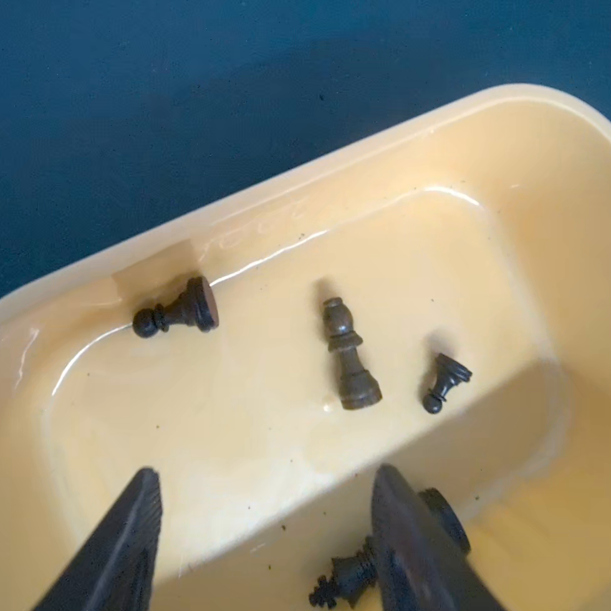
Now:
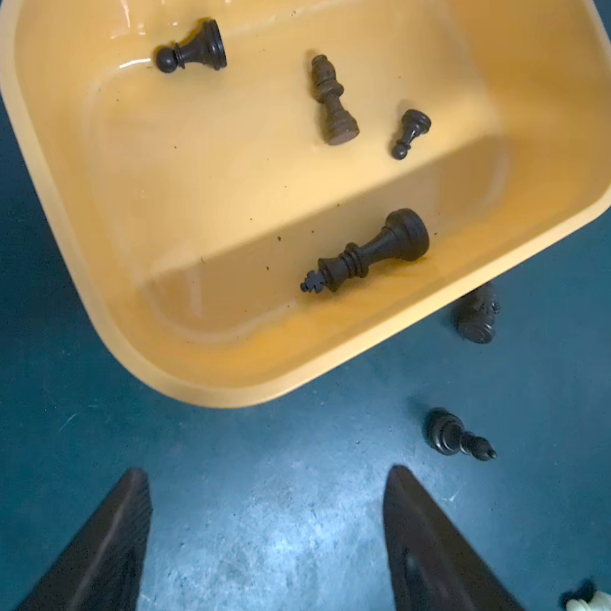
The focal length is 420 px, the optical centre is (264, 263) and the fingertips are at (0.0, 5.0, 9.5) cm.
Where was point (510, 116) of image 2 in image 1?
[569, 345]
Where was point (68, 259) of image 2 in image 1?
out of view
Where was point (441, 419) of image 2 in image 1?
out of view
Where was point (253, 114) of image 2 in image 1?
[252, 371]
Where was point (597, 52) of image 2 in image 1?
out of view
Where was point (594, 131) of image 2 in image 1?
out of view
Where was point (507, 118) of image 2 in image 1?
[566, 345]
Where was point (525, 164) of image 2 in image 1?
[593, 413]
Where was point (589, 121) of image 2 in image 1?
out of view
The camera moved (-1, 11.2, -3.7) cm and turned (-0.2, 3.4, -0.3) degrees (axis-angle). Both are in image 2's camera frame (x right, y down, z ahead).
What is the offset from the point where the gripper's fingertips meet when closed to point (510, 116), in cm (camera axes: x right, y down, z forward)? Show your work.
Match in image 1: (569, 345)
Lens distortion: small
Without the rotation = (569, 345) rotated by (0.2, -3.4, 0.3) degrees = (532, 342)
Shift in y = 342 − 116 = 226 px
Pixels from centre = 342 − 263 = 79 px
Depth = (focal length × move down − pixels from centre × move ahead) / shift = (420 × 11.2 − 79 × (-3.7)) / 226 = (4704 − (-292.3)) / 226 = 4996.3 / 226 = 22.1 cm
Right of the camera ≈ 12.9 cm
Down from the camera ≈ -7.3 cm
Offset = (right, down, depth) − fingertips = (12.9, -7.3, 22.1) − (0.0, 5.0, 9.5) = (12.9, -12.3, 12.6) cm
Would closing now pinch that exact spot? no
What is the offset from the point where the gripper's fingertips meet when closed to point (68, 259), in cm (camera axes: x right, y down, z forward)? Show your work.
Match in image 1: out of view, so can't triangulate
Depth ≈ 12.9 cm
Right of the camera = (x − centre x) × depth / focal length = (68 − 264) × 12.9 / 420 = -6.0 cm
Down from the camera = (y − centre y) × depth / focal length = (259 − 263) × 12.9 / 420 = -0.1 cm
Offset = (right, down, depth) − fingertips = (-6.0, -0.1, 12.9) − (0.0, 5.0, 9.5) = (-6.0, -5.1, 3.4) cm
Would closing now pinch that exact spot? no
